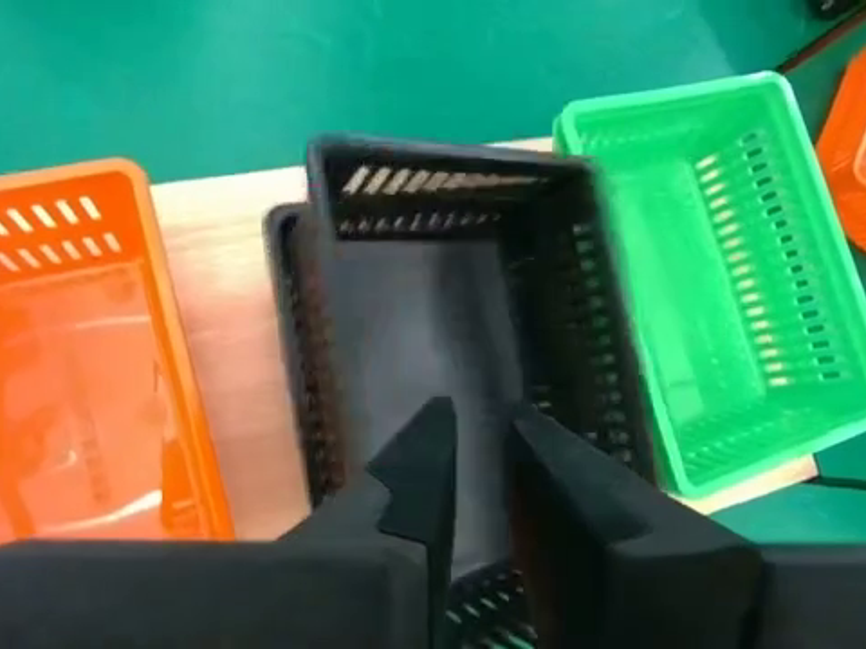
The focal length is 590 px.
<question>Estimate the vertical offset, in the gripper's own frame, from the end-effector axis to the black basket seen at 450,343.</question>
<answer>It's 0.037 meters down.</answer>
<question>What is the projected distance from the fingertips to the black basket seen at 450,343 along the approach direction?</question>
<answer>Something like 0.142 meters.</answer>
